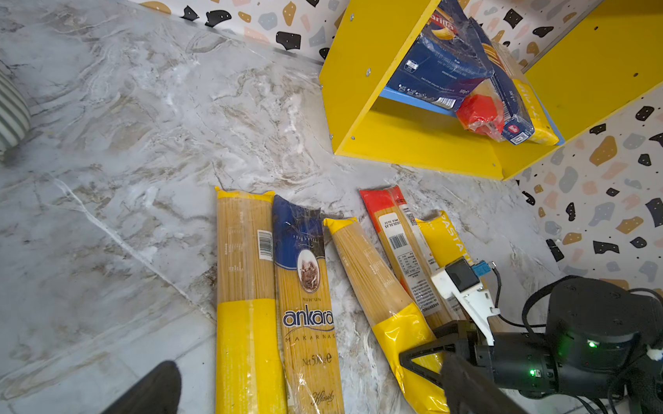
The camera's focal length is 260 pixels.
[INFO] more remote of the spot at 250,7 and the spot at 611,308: the spot at 250,7
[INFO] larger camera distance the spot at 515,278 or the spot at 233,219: the spot at 515,278
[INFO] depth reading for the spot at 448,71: 385 mm
